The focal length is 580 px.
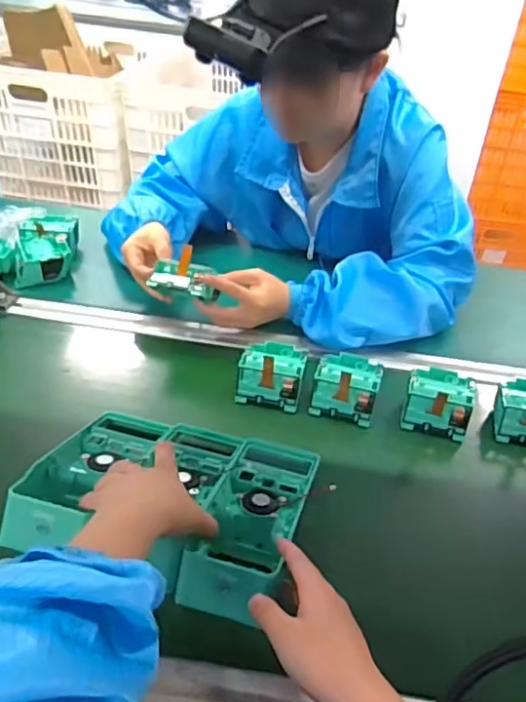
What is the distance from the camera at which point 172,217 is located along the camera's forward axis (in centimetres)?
85.5

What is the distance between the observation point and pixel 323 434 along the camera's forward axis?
2.112ft

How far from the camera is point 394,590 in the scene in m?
0.592

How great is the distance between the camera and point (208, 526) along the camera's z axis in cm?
46.0

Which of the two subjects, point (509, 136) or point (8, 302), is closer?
point (8, 302)

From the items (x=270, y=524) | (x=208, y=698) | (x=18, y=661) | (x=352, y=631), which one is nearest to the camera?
(x=18, y=661)

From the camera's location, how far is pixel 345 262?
2.584 feet

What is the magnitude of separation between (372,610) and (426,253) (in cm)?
45.6

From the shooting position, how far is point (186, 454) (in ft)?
1.887

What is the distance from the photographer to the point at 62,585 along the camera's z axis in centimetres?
27.6

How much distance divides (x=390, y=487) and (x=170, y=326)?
368 millimetres

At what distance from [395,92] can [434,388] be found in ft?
1.402

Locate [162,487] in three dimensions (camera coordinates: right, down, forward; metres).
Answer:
(-0.077, 0.106, 0.443)

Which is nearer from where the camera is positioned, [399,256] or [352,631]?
[352,631]

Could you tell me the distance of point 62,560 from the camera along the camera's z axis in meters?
0.291

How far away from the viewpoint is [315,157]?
85.3 cm

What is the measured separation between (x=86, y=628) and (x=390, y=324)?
567 millimetres

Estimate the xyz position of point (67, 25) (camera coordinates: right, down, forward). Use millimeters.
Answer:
(-534, -888, 1722)

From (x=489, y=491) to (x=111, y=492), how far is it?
14.77 inches

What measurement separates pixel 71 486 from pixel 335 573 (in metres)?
0.289

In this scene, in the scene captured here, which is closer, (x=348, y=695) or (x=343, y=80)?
(x=348, y=695)

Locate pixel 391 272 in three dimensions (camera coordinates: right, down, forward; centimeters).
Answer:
(16.8, -9.9, 75.5)

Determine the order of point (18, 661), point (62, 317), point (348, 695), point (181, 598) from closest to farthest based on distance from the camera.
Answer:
point (18, 661) < point (348, 695) < point (181, 598) < point (62, 317)
